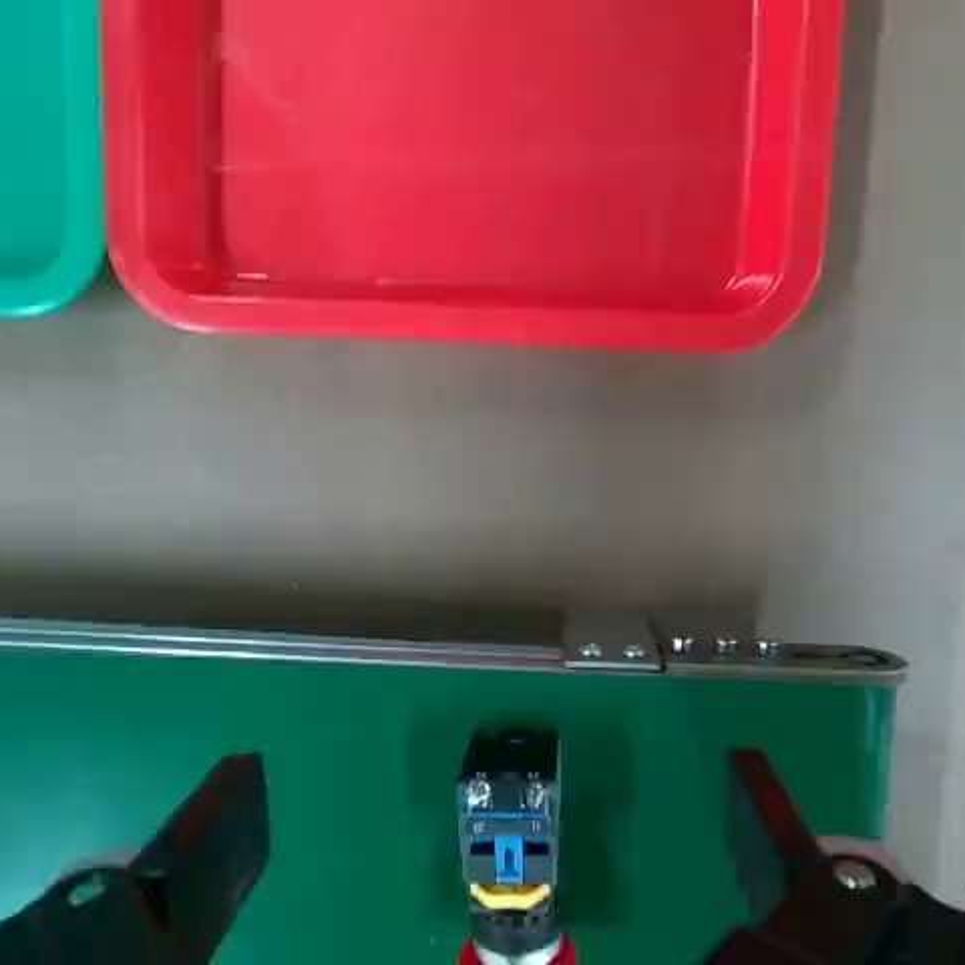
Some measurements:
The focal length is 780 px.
Q1. If the robot picked up the red tray at (x=527, y=171), which horizontal direction would it need to carry it to reach the green tray at (x=1, y=79)? Answer in JSON.
A1. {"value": "left"}

Q2. Would a 0.43 m advance along the gripper axis move the fingertips beyond the level of the green tray at (x=1, y=79)? Answer in JSON.
A2. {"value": true}

